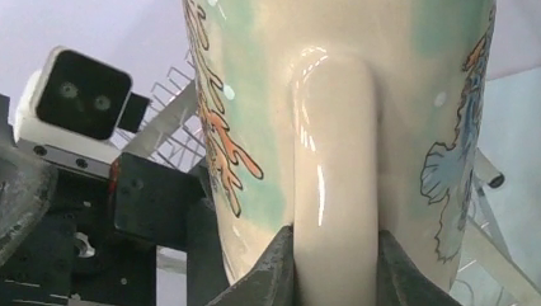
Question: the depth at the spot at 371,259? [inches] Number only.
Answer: 4.4

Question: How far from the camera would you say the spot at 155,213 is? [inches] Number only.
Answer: 11.3

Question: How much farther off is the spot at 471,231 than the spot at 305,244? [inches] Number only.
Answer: 11.6

